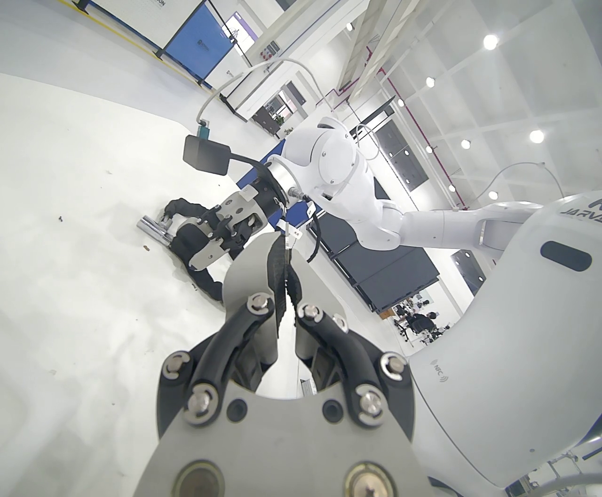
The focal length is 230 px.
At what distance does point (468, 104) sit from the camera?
4005mm

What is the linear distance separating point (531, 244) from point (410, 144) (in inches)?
266.19

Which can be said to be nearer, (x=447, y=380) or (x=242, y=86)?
(x=447, y=380)

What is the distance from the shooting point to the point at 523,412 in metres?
0.230

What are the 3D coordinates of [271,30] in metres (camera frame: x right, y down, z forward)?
(-0.309, -4.194, 4.023)

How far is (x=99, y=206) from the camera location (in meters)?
0.268

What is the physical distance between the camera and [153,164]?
426 millimetres

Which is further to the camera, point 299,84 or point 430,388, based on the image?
point 299,84

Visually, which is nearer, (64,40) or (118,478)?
(118,478)

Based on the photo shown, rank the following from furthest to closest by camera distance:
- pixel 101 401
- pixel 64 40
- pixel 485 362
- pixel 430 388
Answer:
pixel 64 40 > pixel 430 388 > pixel 485 362 > pixel 101 401

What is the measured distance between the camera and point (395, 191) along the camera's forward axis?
5.969m

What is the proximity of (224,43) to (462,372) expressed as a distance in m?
5.488

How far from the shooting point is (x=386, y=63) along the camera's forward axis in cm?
519.0

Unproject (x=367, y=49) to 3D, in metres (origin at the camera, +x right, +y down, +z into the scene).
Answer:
(1.942, -4.928, 5.181)

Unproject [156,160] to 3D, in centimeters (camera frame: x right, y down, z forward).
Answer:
(-26.3, -18.4, 44.3)

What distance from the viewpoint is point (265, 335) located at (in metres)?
0.087

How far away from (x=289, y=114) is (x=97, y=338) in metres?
7.025

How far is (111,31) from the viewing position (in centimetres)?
250.5

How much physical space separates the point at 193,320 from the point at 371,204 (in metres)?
0.338

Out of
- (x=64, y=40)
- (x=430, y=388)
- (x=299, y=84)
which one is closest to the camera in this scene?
(x=430, y=388)

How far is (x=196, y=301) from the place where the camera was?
305 millimetres

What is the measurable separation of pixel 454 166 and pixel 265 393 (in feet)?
23.868

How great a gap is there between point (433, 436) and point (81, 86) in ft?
8.185
